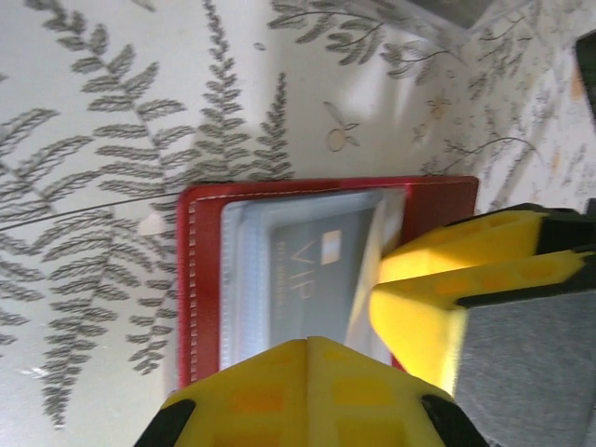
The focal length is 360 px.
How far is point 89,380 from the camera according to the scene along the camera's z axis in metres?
0.092

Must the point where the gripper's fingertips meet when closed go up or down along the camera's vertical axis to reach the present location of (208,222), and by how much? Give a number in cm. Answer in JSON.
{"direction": "up", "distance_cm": 3.5}

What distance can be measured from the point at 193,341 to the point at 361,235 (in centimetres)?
7.2

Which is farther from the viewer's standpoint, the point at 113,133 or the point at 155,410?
the point at 155,410

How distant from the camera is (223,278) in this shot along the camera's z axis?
106mm

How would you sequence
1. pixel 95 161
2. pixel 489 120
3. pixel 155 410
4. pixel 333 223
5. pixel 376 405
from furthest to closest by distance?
pixel 489 120 → pixel 333 223 → pixel 155 410 → pixel 95 161 → pixel 376 405

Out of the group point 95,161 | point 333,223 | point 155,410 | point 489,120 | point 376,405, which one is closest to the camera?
point 376,405

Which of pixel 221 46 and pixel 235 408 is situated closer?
pixel 235 408

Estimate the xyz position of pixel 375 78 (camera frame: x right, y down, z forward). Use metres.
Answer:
(0.027, -0.054, 0.133)

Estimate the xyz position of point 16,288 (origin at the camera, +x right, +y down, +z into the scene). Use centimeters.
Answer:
(-6.2, 1.4, 7.8)

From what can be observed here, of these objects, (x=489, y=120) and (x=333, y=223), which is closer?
(x=333, y=223)

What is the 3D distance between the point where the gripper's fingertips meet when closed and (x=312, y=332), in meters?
0.038

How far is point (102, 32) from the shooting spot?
77 mm

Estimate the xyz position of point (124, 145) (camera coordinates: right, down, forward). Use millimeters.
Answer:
(-42, -19, 85)

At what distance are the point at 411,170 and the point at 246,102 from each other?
0.087 metres

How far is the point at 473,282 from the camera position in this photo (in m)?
0.106

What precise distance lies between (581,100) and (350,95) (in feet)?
0.862

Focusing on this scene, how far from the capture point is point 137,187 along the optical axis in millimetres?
89

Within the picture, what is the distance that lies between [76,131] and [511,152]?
0.232 meters

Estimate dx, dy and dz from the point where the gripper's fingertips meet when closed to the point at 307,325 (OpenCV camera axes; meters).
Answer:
(0.001, 0.002, 0.036)

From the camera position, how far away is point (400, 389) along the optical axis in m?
0.065

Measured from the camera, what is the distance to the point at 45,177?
3.02 inches

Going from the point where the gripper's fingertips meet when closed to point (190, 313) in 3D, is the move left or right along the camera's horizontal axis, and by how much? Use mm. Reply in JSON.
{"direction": "left", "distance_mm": 33}

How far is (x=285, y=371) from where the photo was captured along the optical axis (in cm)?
7.3

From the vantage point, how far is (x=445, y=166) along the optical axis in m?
0.177

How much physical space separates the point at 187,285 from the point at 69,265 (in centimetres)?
2.9

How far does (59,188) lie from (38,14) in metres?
0.034
